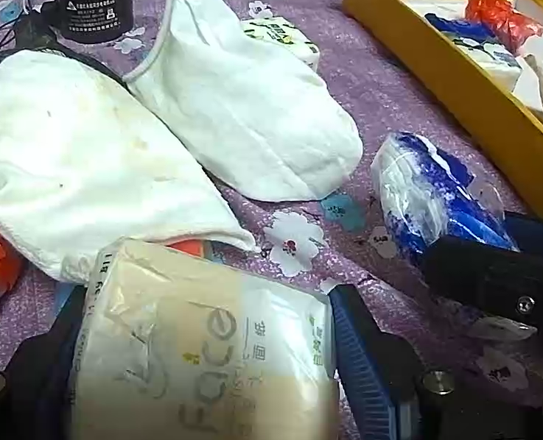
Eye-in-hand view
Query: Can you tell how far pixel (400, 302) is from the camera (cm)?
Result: 16.9 cm.
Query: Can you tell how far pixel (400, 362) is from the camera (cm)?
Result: 9.0 cm.
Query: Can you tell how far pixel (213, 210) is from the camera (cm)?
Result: 16.4 cm.
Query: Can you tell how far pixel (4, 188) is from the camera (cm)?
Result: 13.4 cm.
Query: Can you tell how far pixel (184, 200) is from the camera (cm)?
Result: 16.1 cm.
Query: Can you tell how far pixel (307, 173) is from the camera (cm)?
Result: 18.8 cm.
